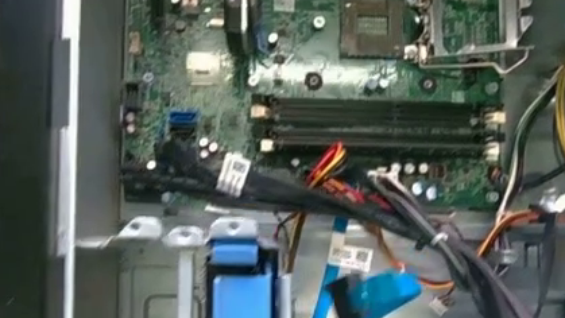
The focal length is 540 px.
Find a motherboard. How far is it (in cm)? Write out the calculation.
Pixel: (310, 12)
Opposite edges: (126, 30), (517, 44)
Span in pixels = √((517 − 126)² + (44 − 30)²) = 391 px
Actual span ≈ 24.4 cm
Distance from the camera = focal length × actual span / span in pixels = 540 × 24.4 / 391 = 33.7 cm
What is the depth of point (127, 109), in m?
0.329
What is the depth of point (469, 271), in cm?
27.8
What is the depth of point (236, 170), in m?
0.264
